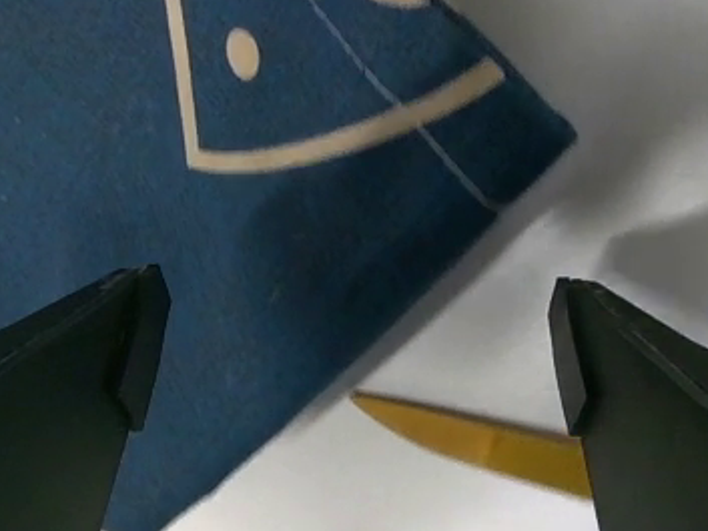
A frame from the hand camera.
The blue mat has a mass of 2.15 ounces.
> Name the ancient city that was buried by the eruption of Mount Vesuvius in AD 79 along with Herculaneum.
Pompeii
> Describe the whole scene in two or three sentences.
A dark blue, flat piece of material with beige lines and dots covers the left and upper part of a white surface. A gold-coloured object with a pointed tip lies on the white surface at the lower right, partly hidden by a dark gripper finger. Another dark gripper finger reaches in from the left, and soft shadows fall on the right side.
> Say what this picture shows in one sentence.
A close-up from a gripper camera shows a dark blue mat with beige markings on a white surface, with a pointed gold-coloured object near the right gripper finger.
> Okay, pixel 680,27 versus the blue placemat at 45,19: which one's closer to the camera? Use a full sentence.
For pixel 680,27 versus the blue placemat at 45,19, closer to the camera is pixel 680,27.
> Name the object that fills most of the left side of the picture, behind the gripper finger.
A dark blue mat with beige markings
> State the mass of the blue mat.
2.15 ounces
